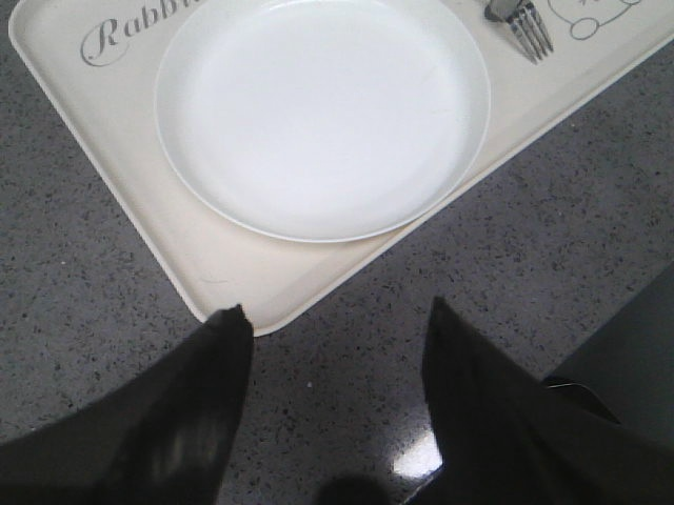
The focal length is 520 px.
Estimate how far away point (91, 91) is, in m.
0.315
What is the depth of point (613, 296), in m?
0.269
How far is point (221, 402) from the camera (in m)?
0.103
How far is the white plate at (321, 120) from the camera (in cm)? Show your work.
Physical size ≈ 18.4 cm
Edges: (156, 120), (487, 120)
Size in pixels = 487 − 156 = 331 px
Depth = focal length × physical size ÷ size in pixels = 520 × 18.4 ÷ 331 = 28.9 cm
